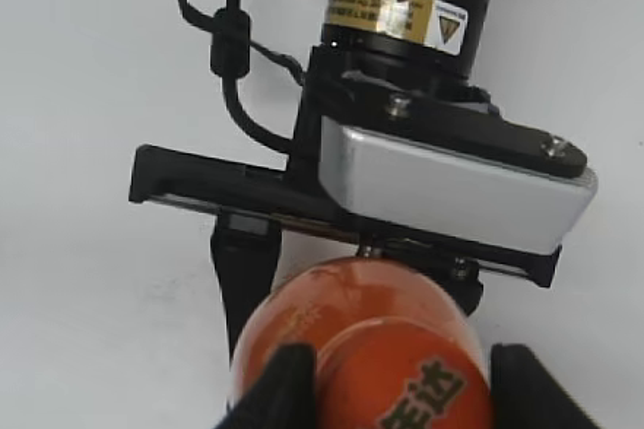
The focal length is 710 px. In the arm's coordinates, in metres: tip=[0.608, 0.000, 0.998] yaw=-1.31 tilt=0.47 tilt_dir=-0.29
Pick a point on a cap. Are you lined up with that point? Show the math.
Cap: at (408, 419)
Going straight down, the gripper lands at: (404, 404)
Offset right in the image: about -0.003 m
Offset up in the image: about 0.001 m
Image right, in the arm's axes = (cos(yaw), sin(yaw)) = (cos(-1.31), sin(-1.31)) = (0.258, -0.966)
Image up, in the arm's axes = (-sin(yaw), cos(yaw)) = (0.966, 0.258)
Move = offset right * image right + offset up * image up = -0.003 * (0.258, -0.966) + 0.001 * (0.966, 0.258) = (0.000, 0.003) m
Target = tip + move = (0.608, 0.000) + (0.000, 0.003) = (0.608, 0.003) m
Distance to move = sqrt(0.000^2 + 0.003^2) = 0.003 m
Lined up (within 0.02 m)? 0.003 < 0.02, so yes
